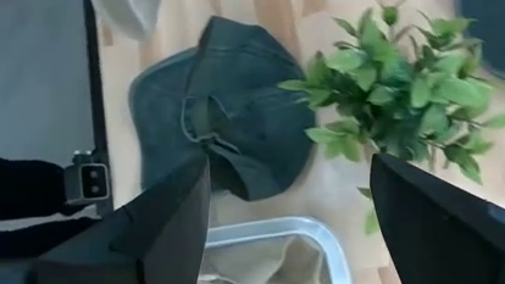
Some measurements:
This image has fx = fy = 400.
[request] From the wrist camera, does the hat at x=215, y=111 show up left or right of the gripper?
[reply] left
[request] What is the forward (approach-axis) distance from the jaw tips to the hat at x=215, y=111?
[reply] 0.334 meters or so.
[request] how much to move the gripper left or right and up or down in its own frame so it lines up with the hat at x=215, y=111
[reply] Move the gripper 0.064 meters left and 0.110 meters down.
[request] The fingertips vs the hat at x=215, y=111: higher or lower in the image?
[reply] The fingertips are lower in the image.
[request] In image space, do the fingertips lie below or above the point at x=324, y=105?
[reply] The fingertips appear below the point at x=324, y=105 in the camera image.
